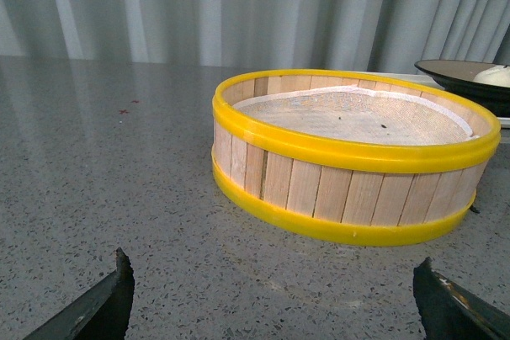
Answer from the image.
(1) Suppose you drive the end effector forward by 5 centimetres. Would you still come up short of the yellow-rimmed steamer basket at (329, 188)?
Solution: yes
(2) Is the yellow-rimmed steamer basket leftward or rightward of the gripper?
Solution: right
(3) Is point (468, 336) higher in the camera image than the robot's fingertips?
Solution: no
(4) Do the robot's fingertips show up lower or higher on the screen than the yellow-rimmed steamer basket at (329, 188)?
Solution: lower
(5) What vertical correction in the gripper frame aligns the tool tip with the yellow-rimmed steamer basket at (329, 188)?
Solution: 2.2 centimetres down
